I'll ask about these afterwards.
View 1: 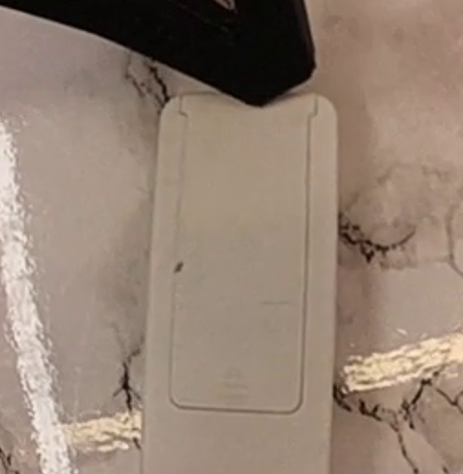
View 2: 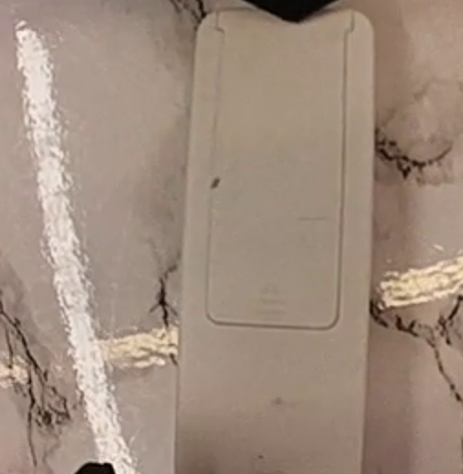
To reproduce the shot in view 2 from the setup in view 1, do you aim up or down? down
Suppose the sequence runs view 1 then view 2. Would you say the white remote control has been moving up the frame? yes
